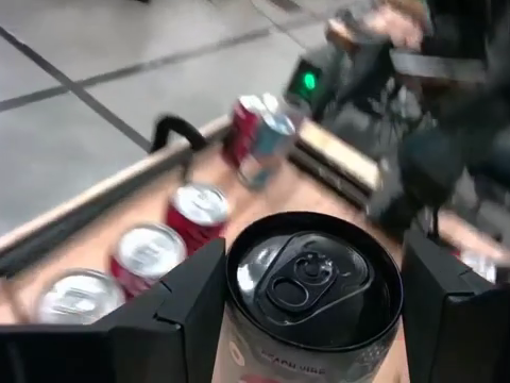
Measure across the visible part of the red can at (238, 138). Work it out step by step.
True span ~ 12.8 cm
Edge pixels: (230, 163), (253, 95)
Apparent span = sqrt((253 - 230)**2 + (163 - 95)**2) = 72 px
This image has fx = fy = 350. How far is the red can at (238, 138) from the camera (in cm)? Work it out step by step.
Depth = focal length * true span / apparent span = 350 * 12.8 / 72 = 62.2 cm
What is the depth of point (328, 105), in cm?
228.8
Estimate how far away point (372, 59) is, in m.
0.296
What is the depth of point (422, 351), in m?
0.061
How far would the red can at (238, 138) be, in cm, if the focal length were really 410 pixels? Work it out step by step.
Depth = focal length * true span / apparent span = 410 * 12.8 / 72 = 72.9 cm
